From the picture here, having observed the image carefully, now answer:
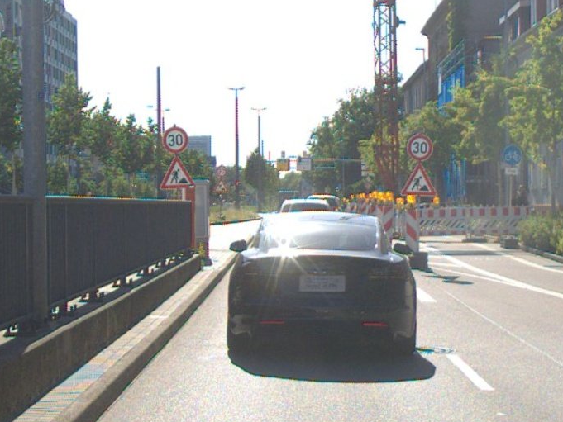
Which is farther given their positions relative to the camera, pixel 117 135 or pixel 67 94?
pixel 117 135

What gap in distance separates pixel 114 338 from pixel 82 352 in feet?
6.37

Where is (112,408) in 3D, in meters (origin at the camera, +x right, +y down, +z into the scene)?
(-1.24, 1.39, 9.89)

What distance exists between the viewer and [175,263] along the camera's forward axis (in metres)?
22.5

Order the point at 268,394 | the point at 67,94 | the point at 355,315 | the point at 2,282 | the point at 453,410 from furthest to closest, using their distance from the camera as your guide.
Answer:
the point at 67,94
the point at 355,315
the point at 268,394
the point at 453,410
the point at 2,282

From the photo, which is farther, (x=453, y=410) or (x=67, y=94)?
(x=67, y=94)

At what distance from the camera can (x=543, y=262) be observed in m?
33.1

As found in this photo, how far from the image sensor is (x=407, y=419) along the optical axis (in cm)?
975

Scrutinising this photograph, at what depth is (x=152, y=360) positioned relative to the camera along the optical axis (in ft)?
41.5

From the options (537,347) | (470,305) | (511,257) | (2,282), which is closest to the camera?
(2,282)

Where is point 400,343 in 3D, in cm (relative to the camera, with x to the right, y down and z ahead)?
(117, 124, 1304)

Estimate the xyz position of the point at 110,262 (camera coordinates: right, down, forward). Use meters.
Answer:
(-1.84, 0.53, 14.47)

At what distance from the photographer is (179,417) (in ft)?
31.5

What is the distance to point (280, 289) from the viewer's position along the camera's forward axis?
13.0m

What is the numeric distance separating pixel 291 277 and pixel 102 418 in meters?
3.91

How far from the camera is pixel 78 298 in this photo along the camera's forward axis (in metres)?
12.1

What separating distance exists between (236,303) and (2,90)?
24.4 metres

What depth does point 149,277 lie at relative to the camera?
17.8 m

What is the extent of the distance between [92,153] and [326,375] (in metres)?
52.3

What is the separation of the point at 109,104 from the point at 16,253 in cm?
5448

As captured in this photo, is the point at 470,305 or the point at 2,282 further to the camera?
the point at 470,305

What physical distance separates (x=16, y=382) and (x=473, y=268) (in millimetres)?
22636

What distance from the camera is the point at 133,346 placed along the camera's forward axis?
12.8 metres
